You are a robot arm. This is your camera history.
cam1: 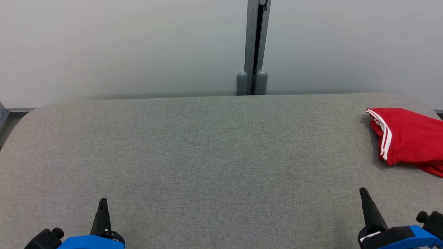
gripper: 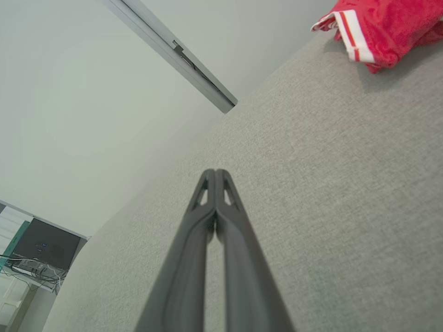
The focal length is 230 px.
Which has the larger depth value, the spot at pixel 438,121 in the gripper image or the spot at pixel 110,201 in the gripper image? The spot at pixel 110,201 in the gripper image
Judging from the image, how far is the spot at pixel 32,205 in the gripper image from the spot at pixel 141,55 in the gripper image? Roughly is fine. Approximately 35 in
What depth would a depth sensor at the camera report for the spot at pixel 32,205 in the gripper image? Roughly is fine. Approximately 39 in
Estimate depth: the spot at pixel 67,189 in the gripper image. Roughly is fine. Approximately 37 in
